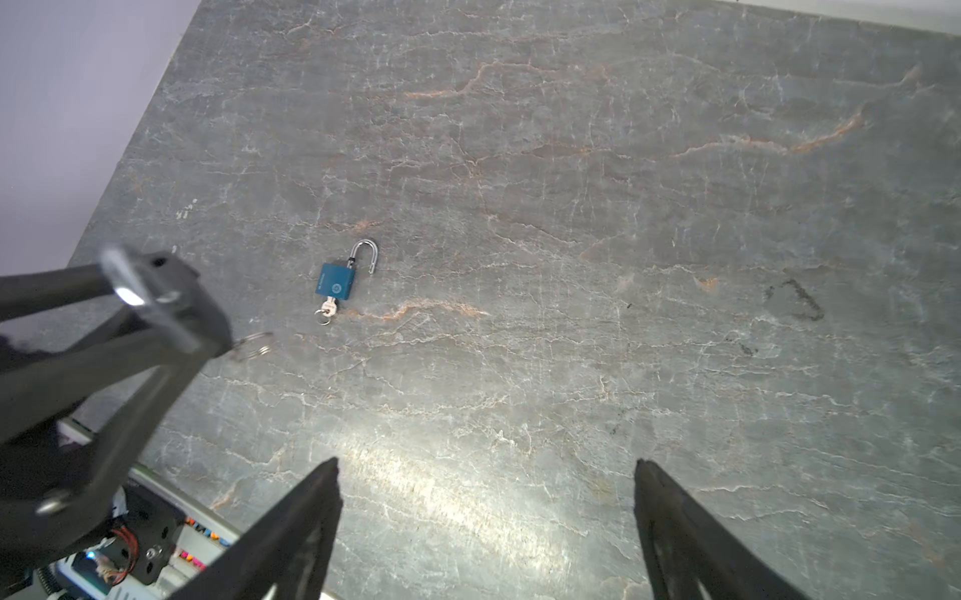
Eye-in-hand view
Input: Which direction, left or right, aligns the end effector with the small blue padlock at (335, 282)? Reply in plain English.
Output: To bring the tool in line with the small blue padlock at (335, 282), nudge it left.
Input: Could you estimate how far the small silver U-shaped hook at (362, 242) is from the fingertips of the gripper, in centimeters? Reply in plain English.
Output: The small silver U-shaped hook at (362, 242) sits 34.9 cm from the gripper's fingertips.
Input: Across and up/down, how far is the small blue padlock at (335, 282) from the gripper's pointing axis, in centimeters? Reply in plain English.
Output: In the tool frame, pointing the fingers straight at the small blue padlock at (335, 282) calls for a shift of 16.7 cm left and 7.9 cm down.
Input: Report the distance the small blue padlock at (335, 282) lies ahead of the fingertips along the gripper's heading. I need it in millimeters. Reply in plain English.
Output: For the fingertips to be even with the small blue padlock at (335, 282), the arm must advance 286 mm.
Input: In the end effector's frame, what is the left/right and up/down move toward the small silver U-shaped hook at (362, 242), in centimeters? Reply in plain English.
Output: To line the gripper up with the small silver U-shaped hook at (362, 242) in its own frame, it should move 14.1 cm left and 4.5 cm down.
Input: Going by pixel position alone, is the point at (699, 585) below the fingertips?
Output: Yes.
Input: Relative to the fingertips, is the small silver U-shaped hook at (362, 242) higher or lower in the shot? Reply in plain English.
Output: In the shot, the small silver U-shaped hook at (362, 242) appears higher than the fingertips.
